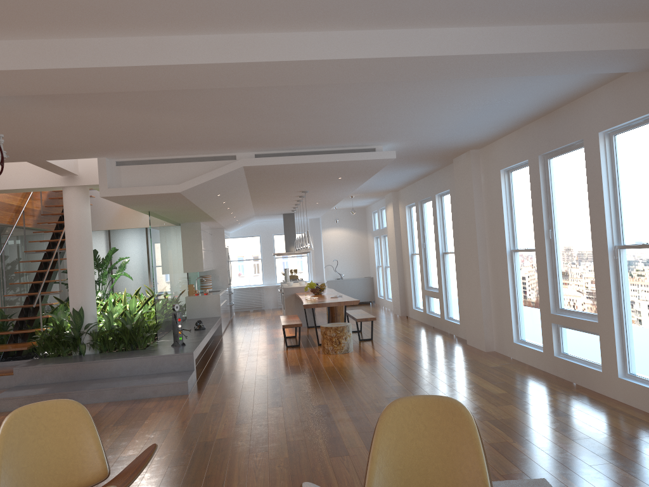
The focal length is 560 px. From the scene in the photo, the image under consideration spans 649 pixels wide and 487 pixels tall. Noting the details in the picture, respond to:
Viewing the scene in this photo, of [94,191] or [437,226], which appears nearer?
[437,226]

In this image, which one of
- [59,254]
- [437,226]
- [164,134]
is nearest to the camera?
[164,134]

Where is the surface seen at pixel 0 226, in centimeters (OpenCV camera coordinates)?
(-506, -26, 879)

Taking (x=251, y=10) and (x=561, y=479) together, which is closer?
(x=251, y=10)

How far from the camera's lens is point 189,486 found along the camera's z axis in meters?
3.65

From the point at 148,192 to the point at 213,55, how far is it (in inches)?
131

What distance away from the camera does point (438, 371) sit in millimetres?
6496

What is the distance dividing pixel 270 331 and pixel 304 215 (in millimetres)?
4407

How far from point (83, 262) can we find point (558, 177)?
587 centimetres

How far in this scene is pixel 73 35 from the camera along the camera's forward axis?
323 cm

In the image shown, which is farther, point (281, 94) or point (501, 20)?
point (281, 94)

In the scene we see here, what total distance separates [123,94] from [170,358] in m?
3.71

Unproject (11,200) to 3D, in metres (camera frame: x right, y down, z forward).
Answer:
(-4.99, -0.69, 8.95)

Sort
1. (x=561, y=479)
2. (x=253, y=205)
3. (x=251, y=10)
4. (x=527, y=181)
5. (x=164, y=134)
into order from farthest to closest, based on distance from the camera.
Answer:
(x=253, y=205), (x=527, y=181), (x=164, y=134), (x=561, y=479), (x=251, y=10)

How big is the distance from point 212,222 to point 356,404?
23.1ft

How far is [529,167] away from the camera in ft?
20.3

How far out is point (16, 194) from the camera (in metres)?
9.18

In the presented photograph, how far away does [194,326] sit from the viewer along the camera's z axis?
9.08 meters

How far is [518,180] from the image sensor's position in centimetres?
674

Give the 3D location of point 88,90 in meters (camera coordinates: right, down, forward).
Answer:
(-1.55, -1.00, 3.70)

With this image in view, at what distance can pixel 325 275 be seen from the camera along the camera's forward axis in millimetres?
15966

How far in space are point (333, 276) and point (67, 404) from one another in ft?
42.5

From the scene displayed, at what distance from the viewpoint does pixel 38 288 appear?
8.72 meters
